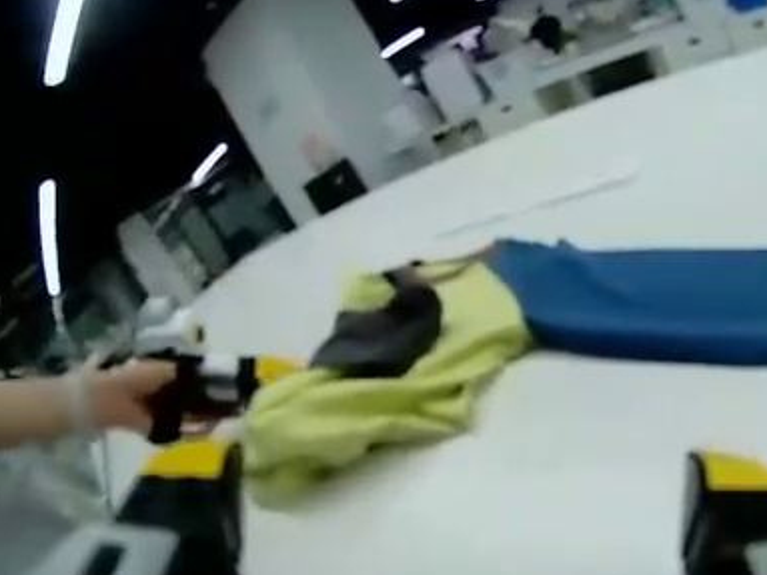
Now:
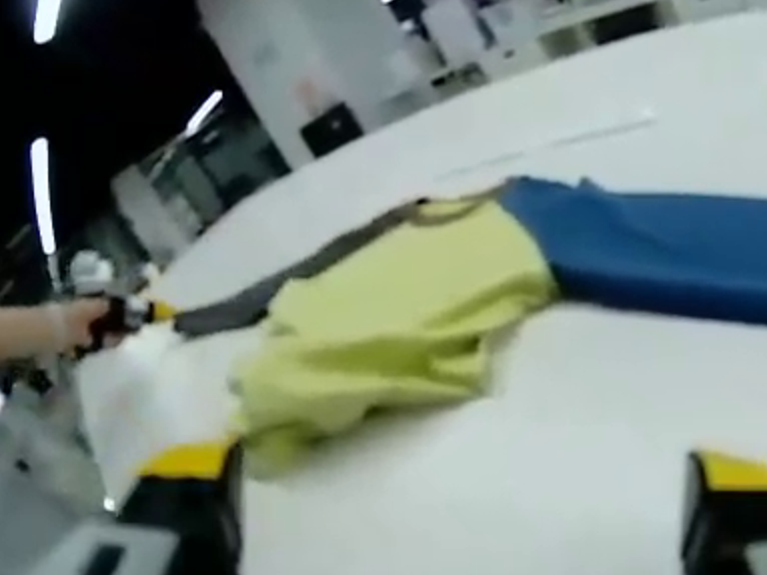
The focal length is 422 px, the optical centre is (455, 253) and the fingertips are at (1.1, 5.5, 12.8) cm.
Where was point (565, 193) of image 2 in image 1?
[544, 253]
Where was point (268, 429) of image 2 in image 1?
[278, 463]
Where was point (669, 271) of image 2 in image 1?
[634, 321]
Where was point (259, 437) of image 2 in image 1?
[269, 471]
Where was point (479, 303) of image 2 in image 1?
[465, 354]
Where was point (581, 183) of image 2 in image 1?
[558, 243]
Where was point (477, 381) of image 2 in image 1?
[461, 421]
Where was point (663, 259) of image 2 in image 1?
[629, 311]
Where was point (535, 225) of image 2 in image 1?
[516, 283]
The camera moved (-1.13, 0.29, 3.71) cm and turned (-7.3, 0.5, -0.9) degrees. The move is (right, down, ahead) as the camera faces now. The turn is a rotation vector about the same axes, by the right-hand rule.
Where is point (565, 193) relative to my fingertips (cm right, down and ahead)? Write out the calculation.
Match in image 1: (544, 253)
Lens distortion: too large to triangulate
Estimated depth ~ 35.1 cm
Right of the camera ~ 9.4 cm
Down from the camera ~ -5.2 cm
From the fingertips = (right, down, depth) - fingertips = (9.4, -5.2, 35.1) - (1.1, 5.5, 12.8) = (8.3, -10.7, 22.3) cm
Between the fingers? no
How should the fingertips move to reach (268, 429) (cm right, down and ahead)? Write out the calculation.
Match in image 1: (278, 463)
Lens distortion: too large to triangulate
Estimated depth ~ 23.0 cm
Right of the camera ~ -11.8 cm
Down from the camera ~ 11.1 cm
From the fingertips = (right, down, depth) - fingertips = (-11.8, 11.1, 23.0) - (1.1, 5.5, 12.8) = (-12.9, 5.6, 10.2) cm
Between the fingers? no
